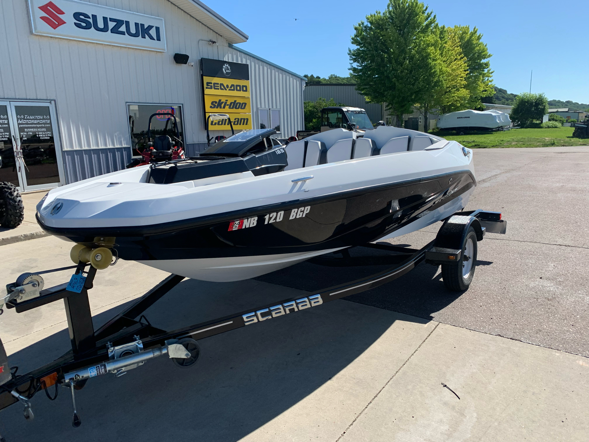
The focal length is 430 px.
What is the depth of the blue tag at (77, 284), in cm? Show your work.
Edge pixels: (80, 273), (72, 291)
Real size ≈ 9.7 cm
Size in pixels = √((80 - 72)² + (291 - 273)²) = 20 px
Depth = focal length · real size / size in pixels = 430 · 9.7 / 20 = 208.6 cm
